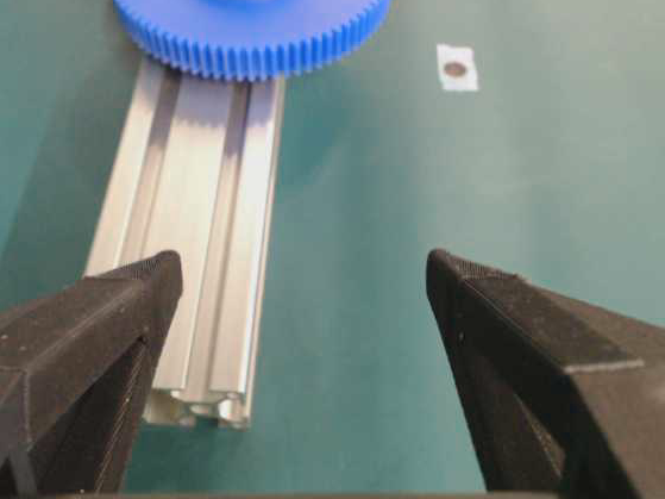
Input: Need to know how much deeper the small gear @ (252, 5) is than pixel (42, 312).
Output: 7.2 in
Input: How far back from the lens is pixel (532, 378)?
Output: 4.1 in
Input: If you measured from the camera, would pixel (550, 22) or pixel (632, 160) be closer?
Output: Pixel (632, 160)
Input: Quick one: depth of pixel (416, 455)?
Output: 10.0 in
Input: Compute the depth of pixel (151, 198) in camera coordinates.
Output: 11.3 in
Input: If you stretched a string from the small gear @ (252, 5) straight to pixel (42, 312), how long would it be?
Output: 8.4 in
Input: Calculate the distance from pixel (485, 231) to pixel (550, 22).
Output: 5.7 in
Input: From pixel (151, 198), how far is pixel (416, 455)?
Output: 5.3 in
